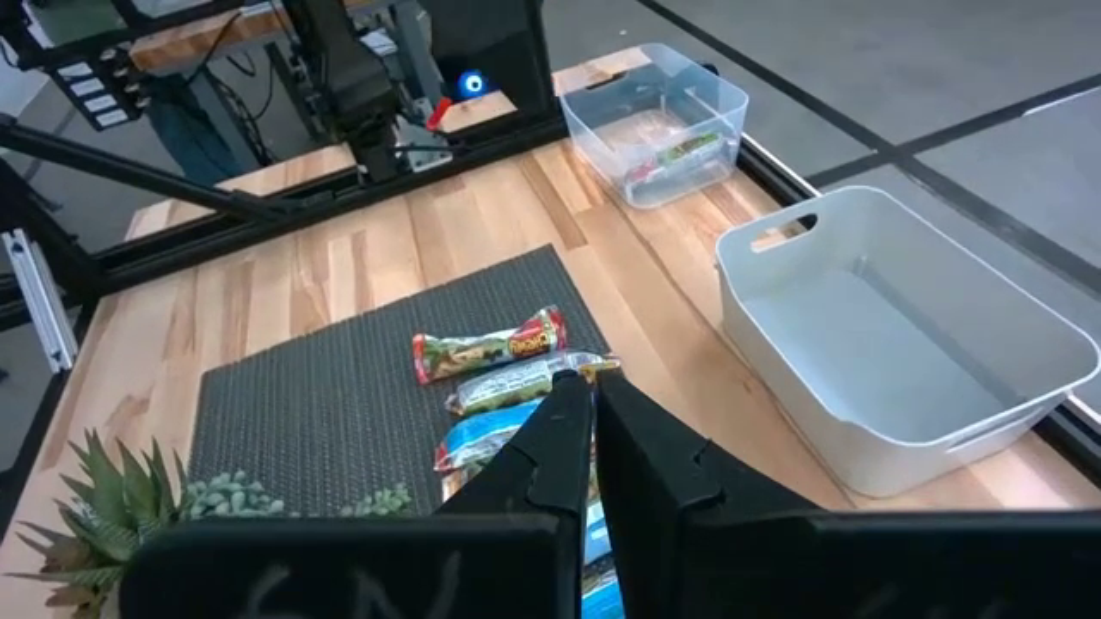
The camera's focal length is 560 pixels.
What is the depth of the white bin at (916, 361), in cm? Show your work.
Real size ≈ 20.3 cm
Edge pixels: (804, 203), (997, 451)
Apparent size = √((997 - 804)² + (451 - 203)²) = 314 px
Distance from the camera = focal length × real size / apparent size = 560 × 20.3 / 314 = 36.2 cm
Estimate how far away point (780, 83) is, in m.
2.35
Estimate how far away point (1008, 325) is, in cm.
34.4
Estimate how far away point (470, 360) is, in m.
0.46
